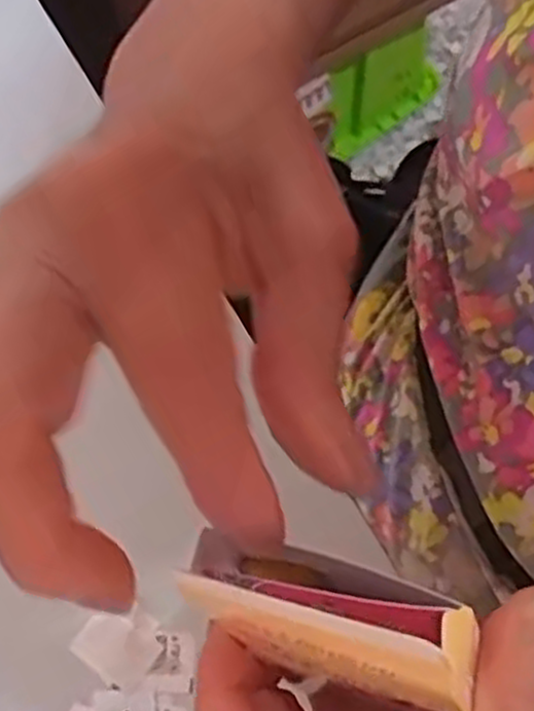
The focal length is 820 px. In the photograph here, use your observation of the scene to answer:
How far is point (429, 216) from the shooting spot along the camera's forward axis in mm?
308

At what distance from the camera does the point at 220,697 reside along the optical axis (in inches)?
8.08

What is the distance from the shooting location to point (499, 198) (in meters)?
0.257

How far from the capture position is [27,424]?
14.6cm

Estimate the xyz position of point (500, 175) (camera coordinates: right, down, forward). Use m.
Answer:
(0.068, -0.051, 0.252)

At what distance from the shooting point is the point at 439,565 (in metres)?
0.298

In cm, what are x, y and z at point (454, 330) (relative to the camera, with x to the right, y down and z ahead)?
(6.6, -0.7, 29.5)

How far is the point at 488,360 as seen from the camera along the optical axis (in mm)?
276

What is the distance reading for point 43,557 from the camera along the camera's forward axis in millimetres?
148

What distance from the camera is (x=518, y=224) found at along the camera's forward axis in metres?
0.254

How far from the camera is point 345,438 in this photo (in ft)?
0.606

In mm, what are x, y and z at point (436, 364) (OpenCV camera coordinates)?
(59, 4, 287)
